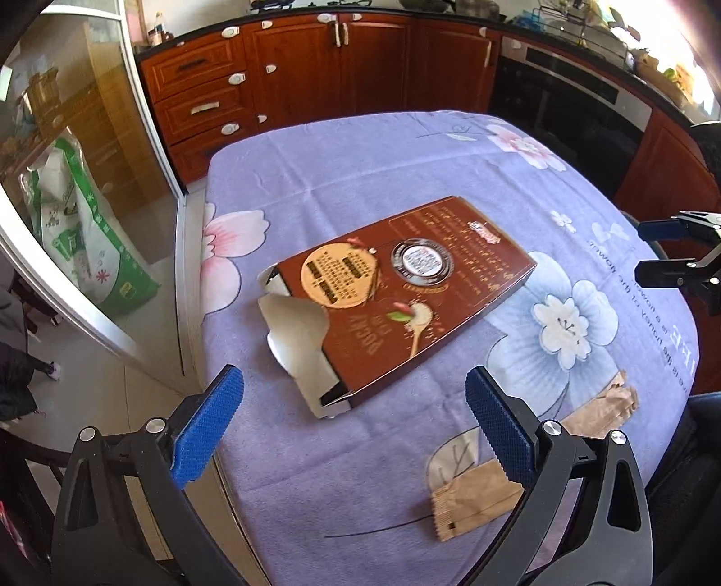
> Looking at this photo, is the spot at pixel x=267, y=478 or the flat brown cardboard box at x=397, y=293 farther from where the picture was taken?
The flat brown cardboard box at x=397, y=293.
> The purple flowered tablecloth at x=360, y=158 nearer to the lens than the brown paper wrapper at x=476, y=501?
Nope.
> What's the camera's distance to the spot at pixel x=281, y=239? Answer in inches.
Approx. 9.0 inches.
